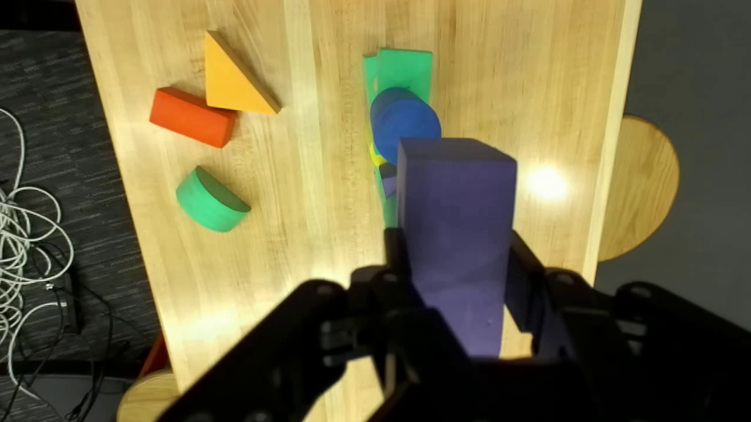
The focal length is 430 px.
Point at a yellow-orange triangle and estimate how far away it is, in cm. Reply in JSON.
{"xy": [236, 92], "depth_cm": 44.3}
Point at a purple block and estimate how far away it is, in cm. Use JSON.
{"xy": [455, 173], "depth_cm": 15.2}
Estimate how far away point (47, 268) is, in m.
1.383
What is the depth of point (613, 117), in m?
0.533
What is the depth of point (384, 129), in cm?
23.8
